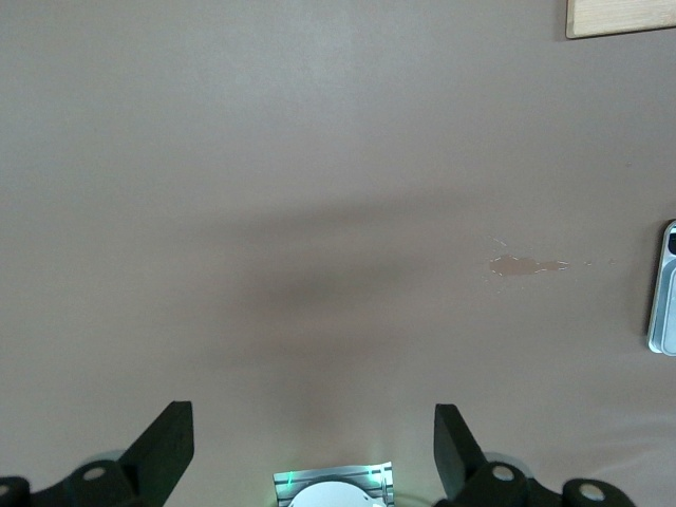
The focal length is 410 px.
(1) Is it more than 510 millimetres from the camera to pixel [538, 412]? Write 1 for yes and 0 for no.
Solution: 1
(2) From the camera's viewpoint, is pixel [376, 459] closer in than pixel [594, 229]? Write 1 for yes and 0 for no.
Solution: 0
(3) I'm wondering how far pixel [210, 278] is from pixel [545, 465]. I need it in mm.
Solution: 626 millimetres
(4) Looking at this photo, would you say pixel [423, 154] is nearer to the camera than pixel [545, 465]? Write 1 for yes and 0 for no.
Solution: 1
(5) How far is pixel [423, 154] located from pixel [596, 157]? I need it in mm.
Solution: 228 millimetres
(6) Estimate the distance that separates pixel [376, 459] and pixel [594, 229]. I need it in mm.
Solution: 482 millimetres
